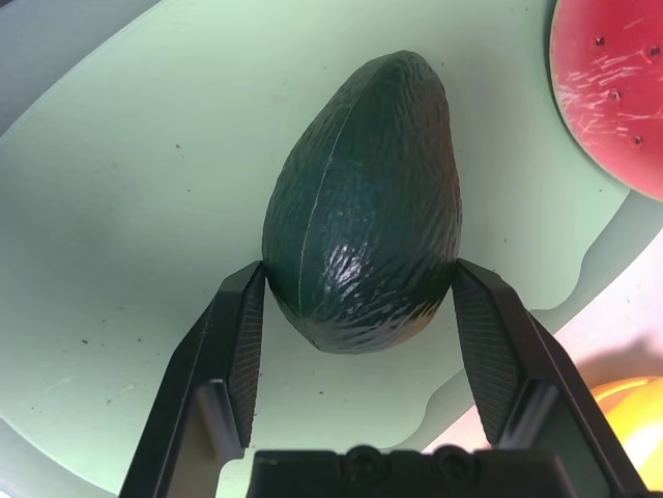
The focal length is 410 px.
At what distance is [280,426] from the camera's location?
156mm

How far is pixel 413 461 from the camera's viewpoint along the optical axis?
0.060 meters

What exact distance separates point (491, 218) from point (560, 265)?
4.2 centimetres

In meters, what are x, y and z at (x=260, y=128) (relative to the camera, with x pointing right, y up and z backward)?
(-0.022, 0.040, -0.136)

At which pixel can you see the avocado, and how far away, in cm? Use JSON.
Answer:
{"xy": [363, 202], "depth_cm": 9.8}

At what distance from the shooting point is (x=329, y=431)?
162 millimetres

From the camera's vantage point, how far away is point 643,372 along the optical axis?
0.196m

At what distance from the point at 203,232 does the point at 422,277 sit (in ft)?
0.251

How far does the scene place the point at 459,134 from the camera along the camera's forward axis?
149 millimetres

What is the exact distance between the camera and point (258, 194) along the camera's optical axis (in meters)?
0.141

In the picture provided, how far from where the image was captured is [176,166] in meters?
0.133

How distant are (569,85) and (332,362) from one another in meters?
0.138

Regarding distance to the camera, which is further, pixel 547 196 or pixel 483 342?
pixel 547 196

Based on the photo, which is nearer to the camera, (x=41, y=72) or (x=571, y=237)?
(x=41, y=72)

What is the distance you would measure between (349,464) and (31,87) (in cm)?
13.2

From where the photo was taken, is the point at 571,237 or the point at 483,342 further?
the point at 571,237

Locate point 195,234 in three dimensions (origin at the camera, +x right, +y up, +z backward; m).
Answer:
(-0.045, 0.005, -0.140)

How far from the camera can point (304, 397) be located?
0.513 ft
